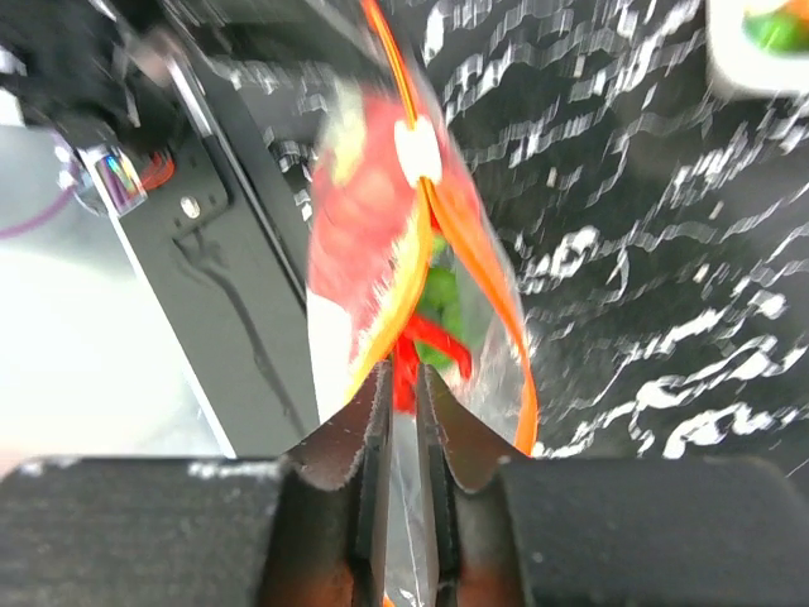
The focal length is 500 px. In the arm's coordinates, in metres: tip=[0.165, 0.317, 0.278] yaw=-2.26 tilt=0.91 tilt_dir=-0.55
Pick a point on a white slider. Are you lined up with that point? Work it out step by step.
White slider: at (417, 146)
Where the gripper would land if lowered vertically: (465, 342)
Offset right in the picture: about 0.006 m, after correcting for the viewing angle (in raw pixels, the point is left of the landing spot)
Offset up in the picture: about 0.065 m
Picture right, in the arm's axes = (cos(yaw), sin(yaw)) = (cos(-2.26), sin(-2.26)) = (-0.636, -0.772)
Picture up, in the arm's axes = (-sin(yaw), cos(yaw)) = (0.772, -0.636)
Move = offset right * picture right + offset up * picture up = 0.006 * (-0.636, -0.772) + 0.065 * (0.772, -0.636) = (0.046, -0.046) m
Target = tip + move = (0.165, 0.317) + (0.046, -0.046) = (0.211, 0.271) m
Length of the move = sqrt(0.046^2 + (-0.046)^2) = 0.065 m
Lined up (within 0.02 m)? 0.065 >= 0.02, so no
